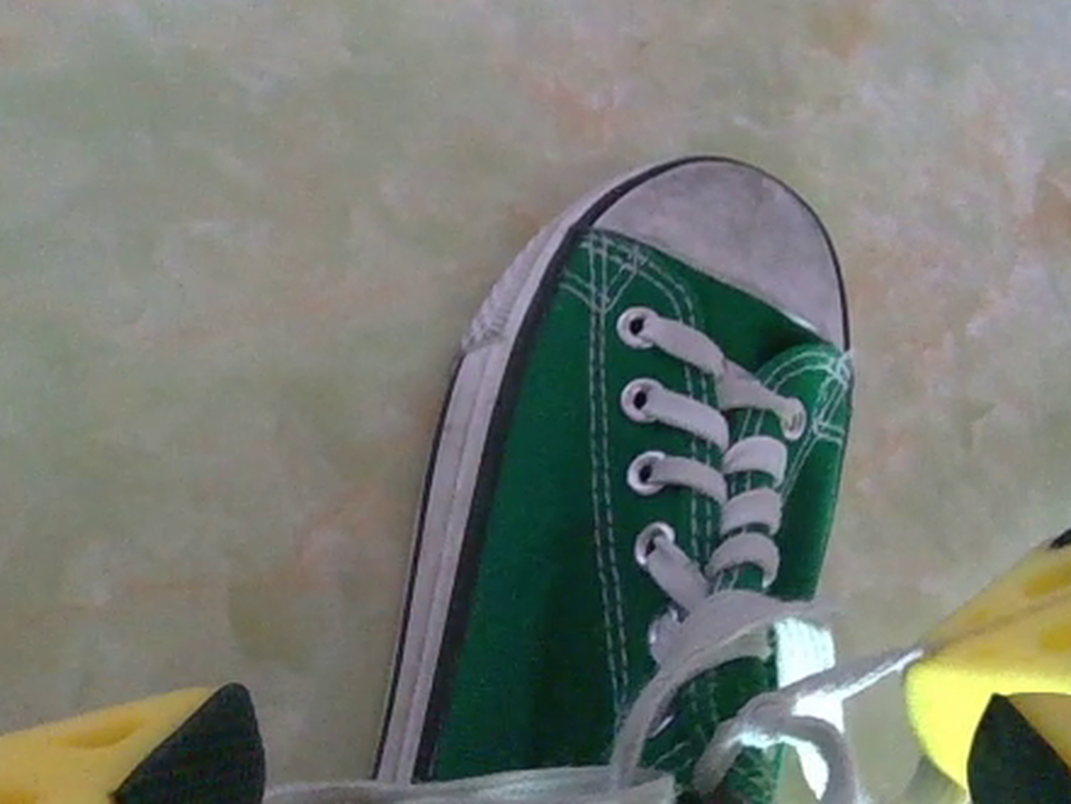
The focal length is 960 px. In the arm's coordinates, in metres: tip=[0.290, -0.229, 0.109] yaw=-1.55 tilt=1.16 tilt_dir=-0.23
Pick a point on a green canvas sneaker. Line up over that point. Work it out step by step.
Green canvas sneaker: pixel (615, 654)
Spot straight below the gripper: (405, 780)
Error right in the image: about 0.035 m
Error up in the image: about 0.024 m
Image right, in the arm's axes = (cos(yaw), sin(yaw)) = (cos(-1.55), sin(-1.55)) = (0.021, -1.000)
Image up, in the arm's axes = (-sin(yaw), cos(yaw)) = (1.000, 0.021)
Move = error right * image right + error up * image up = 0.035 * (0.021, -1.000) + 0.024 * (1.000, 0.021) = (0.025, -0.034) m
Goal = tip + move = (0.290, -0.229) + (0.025, -0.034) = (0.315, -0.263) m
Distance to move = sqrt(0.025^2 + (-0.034)^2) = 0.042 m
Already lined up (within 0.02 m)? 0.042 >= 0.02, so no
